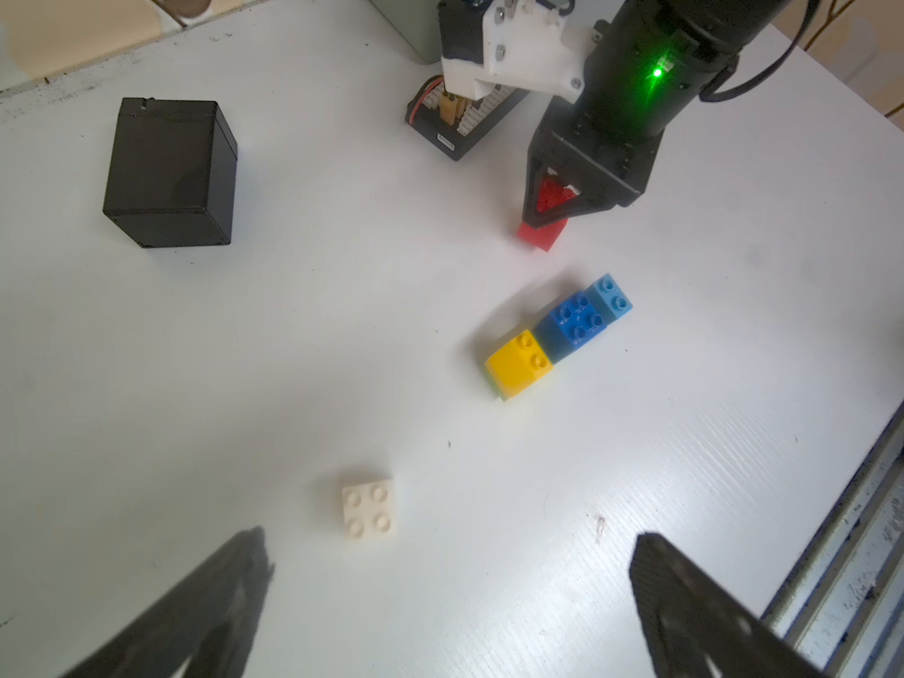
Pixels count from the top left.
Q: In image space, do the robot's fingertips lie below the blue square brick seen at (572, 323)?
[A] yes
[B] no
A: A
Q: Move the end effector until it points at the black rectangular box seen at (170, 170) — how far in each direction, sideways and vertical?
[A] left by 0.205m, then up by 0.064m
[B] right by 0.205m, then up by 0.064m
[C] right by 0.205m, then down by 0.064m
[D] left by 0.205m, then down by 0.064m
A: A
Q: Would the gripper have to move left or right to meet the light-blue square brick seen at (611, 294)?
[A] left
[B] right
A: B
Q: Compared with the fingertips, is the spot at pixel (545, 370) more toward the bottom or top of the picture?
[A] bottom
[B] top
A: B
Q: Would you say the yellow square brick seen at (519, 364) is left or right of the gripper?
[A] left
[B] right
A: B
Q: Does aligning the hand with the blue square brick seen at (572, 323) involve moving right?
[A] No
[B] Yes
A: B
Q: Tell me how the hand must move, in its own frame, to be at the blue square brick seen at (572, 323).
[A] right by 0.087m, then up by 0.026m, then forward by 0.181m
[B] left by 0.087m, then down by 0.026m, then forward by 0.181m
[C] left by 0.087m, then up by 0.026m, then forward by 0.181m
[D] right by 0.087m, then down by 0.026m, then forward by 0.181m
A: D
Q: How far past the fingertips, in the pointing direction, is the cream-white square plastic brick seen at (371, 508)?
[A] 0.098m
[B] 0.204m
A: A
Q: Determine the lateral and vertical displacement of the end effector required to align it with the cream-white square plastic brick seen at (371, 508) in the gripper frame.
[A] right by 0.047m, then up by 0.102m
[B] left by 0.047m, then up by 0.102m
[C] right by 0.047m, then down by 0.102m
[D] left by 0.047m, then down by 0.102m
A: D
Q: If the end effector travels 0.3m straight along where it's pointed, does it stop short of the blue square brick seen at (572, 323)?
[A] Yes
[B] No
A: B
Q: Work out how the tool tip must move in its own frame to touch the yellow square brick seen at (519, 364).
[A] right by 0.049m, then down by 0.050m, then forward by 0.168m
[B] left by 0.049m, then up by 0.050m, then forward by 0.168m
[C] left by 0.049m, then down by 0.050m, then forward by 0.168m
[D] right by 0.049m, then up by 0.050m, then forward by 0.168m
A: A
